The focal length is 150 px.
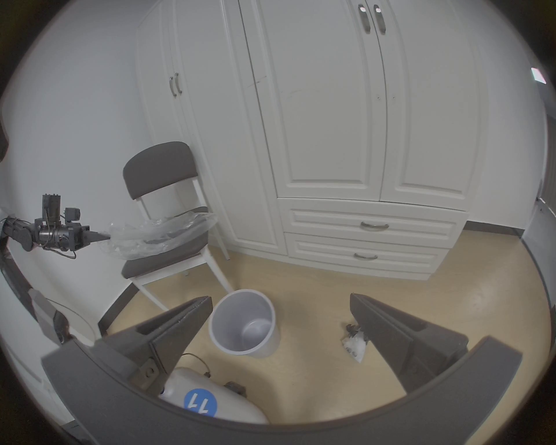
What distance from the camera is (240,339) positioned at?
551mm

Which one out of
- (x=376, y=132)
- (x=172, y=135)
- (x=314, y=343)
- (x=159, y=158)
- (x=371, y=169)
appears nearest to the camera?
(x=376, y=132)

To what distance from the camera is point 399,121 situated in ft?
1.01

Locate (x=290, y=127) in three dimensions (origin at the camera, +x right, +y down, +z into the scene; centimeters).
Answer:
(4.3, -31.7, 44.6)

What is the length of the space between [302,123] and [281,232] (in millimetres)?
490

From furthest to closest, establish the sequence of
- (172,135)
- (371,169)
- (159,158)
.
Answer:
(172,135), (159,158), (371,169)

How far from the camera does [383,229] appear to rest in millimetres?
516

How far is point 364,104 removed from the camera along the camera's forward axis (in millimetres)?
325

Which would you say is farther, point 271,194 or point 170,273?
point 271,194

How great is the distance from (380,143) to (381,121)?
0.07 metres

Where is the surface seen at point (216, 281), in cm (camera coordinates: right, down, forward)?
(-37.9, 36.1, 85.5)

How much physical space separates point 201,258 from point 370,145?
0.68 meters

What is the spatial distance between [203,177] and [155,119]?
1.621 ft

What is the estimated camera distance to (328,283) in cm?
73.0

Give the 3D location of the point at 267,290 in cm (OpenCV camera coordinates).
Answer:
(-5.6, 35.9, 76.7)

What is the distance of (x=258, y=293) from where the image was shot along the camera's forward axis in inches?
19.65

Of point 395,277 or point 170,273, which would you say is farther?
point 395,277

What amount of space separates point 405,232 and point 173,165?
41.80 inches

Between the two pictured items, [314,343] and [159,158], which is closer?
[314,343]

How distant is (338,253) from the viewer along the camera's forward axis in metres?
0.69

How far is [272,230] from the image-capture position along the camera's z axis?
2.504 feet

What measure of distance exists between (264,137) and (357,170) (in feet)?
1.12

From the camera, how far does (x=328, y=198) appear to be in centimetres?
54.7
